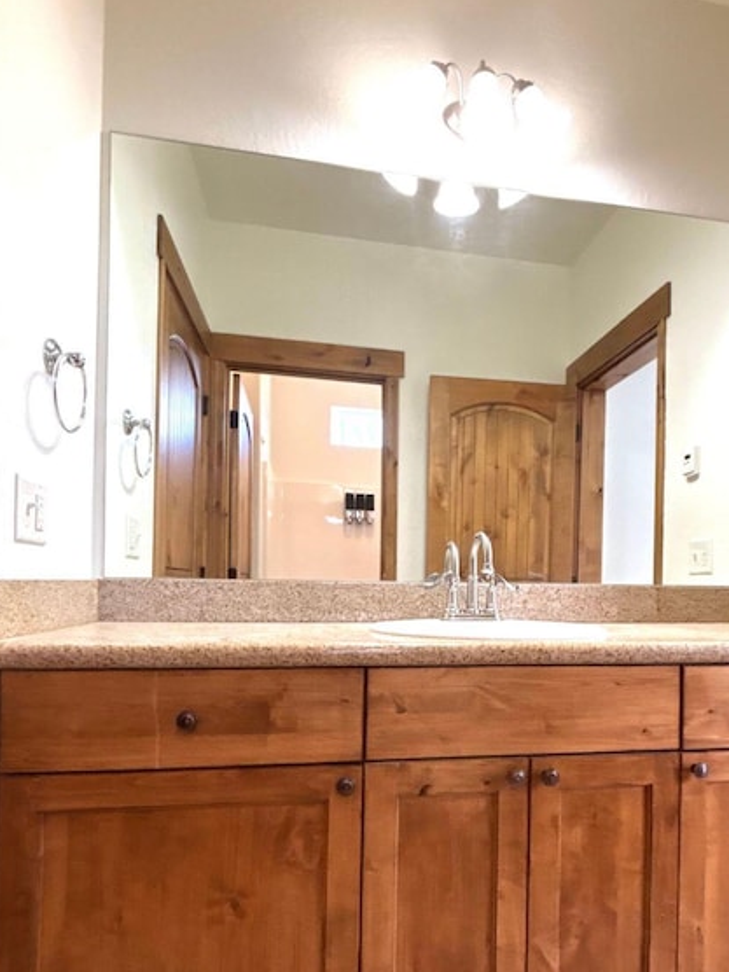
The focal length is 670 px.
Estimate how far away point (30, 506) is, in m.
1.184
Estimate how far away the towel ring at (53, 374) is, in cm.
126.5
